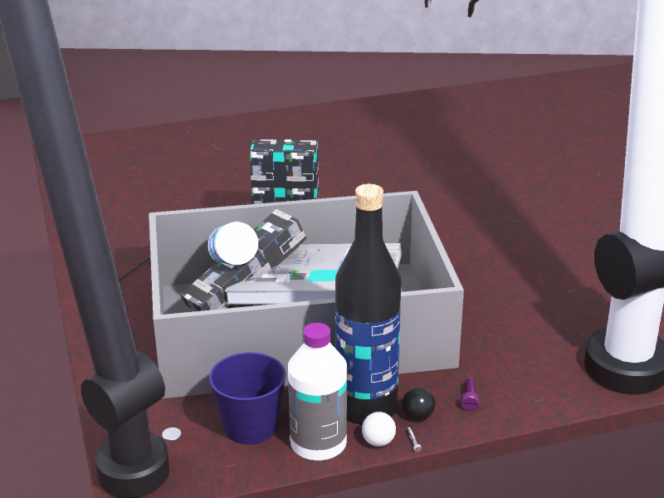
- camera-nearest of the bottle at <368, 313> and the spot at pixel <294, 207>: the bottle at <368, 313>
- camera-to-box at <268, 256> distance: 1.5 metres
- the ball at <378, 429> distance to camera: 1.3 metres
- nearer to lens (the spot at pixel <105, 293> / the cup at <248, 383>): the spot at pixel <105, 293>
